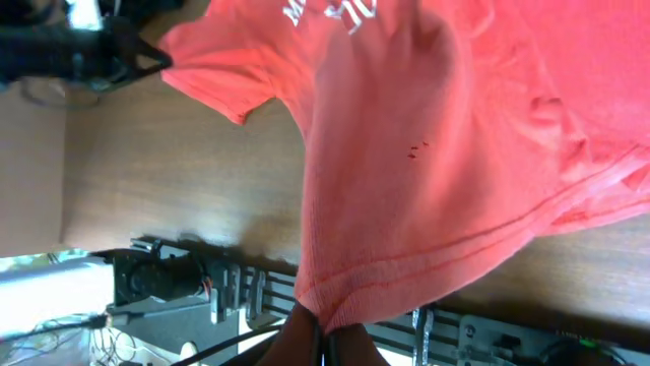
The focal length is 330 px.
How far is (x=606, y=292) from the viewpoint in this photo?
0.948 ft

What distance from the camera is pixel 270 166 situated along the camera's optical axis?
1.599 ft

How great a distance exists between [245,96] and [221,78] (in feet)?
0.134

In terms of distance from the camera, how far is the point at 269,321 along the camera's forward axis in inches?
17.88

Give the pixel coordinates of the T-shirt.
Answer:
[437, 153]

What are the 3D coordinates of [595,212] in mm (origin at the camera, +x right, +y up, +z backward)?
(243, -28, -290)

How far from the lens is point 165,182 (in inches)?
24.22

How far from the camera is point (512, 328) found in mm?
300

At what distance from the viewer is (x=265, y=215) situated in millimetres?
489

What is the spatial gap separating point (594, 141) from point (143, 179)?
698 mm

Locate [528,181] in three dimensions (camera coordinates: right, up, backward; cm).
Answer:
(18.3, 0.0, -29.0)

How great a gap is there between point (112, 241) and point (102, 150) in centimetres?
20.6

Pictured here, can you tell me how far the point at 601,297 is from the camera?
11.43 inches

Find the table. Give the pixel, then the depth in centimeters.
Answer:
(152, 174), 63.7 centimeters

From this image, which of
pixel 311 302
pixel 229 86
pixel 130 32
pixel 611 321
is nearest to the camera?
pixel 311 302

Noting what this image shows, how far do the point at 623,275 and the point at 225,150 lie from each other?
0.505 metres

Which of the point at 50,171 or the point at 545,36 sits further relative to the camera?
the point at 50,171

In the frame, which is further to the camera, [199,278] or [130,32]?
[199,278]

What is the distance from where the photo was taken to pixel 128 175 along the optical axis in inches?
26.80
